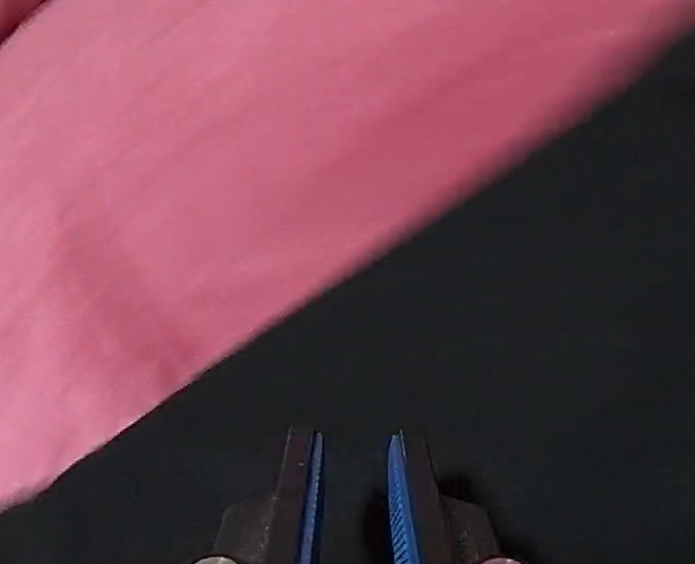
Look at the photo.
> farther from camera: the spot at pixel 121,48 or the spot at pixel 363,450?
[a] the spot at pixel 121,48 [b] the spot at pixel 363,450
[a]
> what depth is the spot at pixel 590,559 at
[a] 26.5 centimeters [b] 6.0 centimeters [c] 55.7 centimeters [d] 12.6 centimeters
[d]
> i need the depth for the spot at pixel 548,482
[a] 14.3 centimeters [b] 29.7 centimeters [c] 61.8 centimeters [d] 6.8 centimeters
[a]
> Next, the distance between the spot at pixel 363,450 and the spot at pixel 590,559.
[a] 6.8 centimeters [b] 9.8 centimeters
[a]
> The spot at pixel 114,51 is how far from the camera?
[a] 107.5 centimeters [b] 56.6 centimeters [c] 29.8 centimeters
[b]
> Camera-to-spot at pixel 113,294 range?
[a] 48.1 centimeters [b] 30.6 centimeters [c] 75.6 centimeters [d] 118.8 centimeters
[b]
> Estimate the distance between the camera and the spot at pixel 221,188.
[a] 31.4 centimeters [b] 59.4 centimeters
[a]
